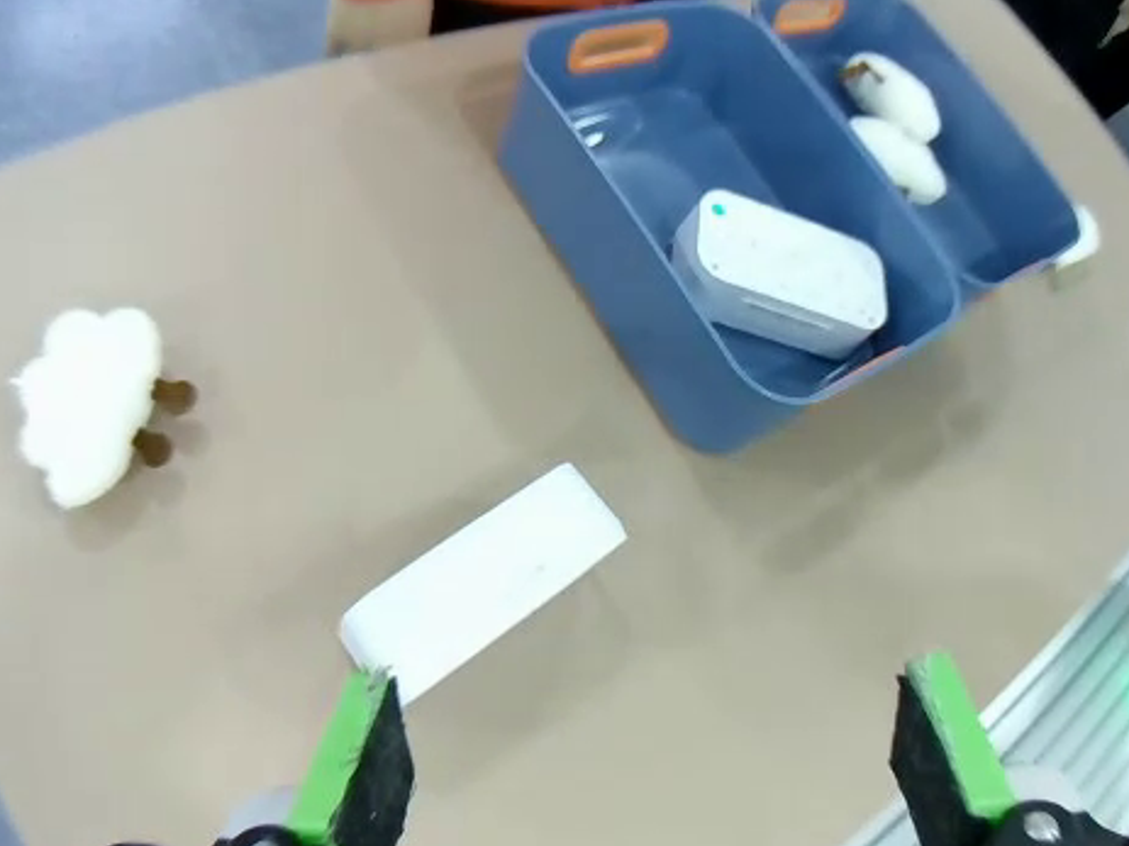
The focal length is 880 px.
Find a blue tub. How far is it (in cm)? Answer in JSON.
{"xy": [662, 103], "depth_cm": 62.6}
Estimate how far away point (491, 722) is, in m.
0.429
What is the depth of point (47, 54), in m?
1.401
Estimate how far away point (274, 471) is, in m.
0.433
